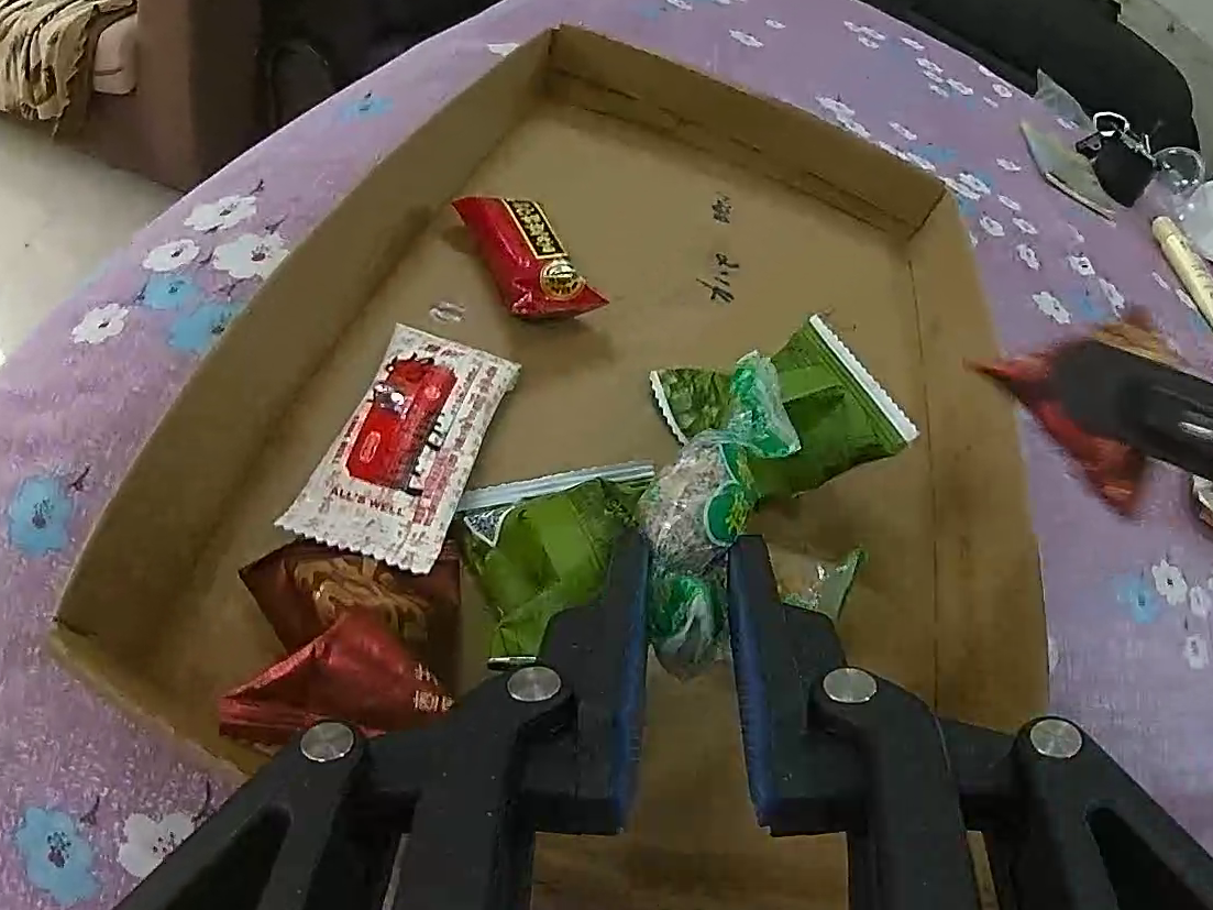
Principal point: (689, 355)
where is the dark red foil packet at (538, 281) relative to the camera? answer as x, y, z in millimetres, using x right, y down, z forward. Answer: (-43, -28, 196)
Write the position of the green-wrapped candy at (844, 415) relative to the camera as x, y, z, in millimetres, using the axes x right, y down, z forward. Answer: (43, 10, 179)
